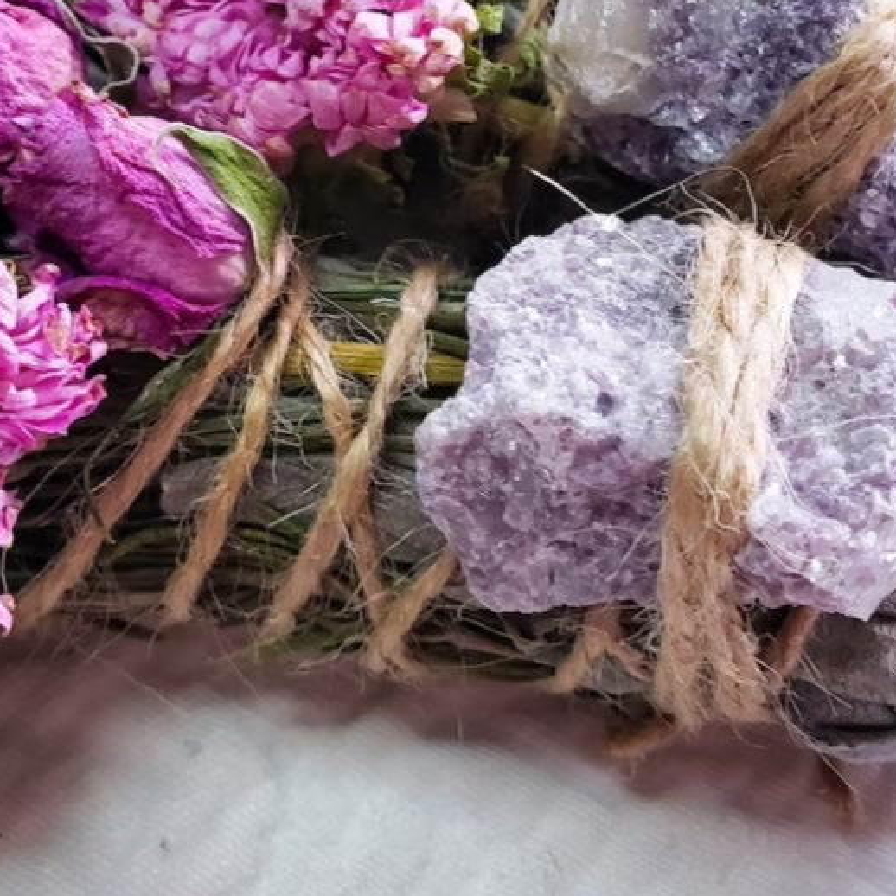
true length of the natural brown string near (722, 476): 4.9 cm.
